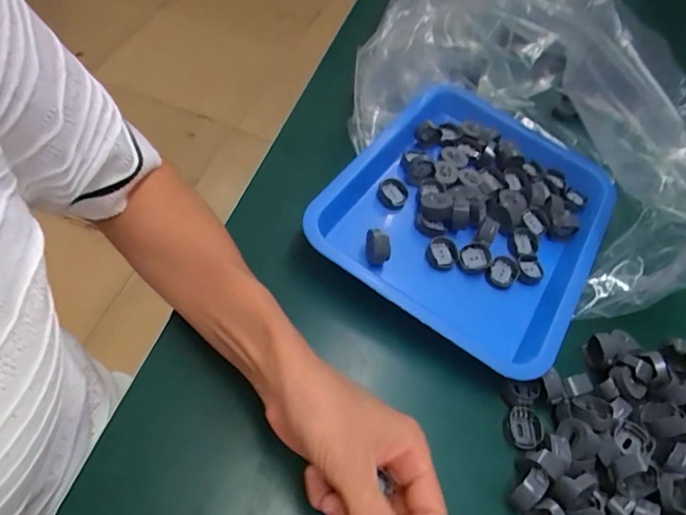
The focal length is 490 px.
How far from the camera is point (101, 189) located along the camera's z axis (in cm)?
33.0

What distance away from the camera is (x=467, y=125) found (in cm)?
51.1

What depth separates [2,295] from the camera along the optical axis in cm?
22.2

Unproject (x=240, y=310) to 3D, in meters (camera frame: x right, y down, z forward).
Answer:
(-0.065, 0.034, 0.312)

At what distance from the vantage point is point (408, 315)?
36.7cm

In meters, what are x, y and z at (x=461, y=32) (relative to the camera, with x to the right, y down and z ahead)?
(0.129, -0.245, 0.528)

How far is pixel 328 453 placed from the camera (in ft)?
0.83

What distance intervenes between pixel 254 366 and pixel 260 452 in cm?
6.5

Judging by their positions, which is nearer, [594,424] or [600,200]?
[594,424]

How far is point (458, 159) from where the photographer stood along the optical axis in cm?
48.9

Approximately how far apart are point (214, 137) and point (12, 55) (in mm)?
1298

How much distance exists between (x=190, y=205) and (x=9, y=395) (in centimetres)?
17.0

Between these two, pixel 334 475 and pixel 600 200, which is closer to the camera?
pixel 334 475

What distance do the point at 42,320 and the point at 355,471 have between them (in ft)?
0.57

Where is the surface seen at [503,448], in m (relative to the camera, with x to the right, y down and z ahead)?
(0.118, 0.141, 0.357)

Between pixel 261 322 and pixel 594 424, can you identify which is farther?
pixel 594 424

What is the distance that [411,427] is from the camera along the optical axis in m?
0.28

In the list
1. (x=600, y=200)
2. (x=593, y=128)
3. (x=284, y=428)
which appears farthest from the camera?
(x=593, y=128)

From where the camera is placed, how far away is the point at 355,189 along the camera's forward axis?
1.476 feet

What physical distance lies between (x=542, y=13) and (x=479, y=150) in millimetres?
133

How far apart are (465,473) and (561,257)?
214 mm

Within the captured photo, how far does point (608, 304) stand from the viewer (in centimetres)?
40.4

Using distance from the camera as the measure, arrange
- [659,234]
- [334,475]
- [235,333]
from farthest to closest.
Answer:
1. [659,234]
2. [235,333]
3. [334,475]
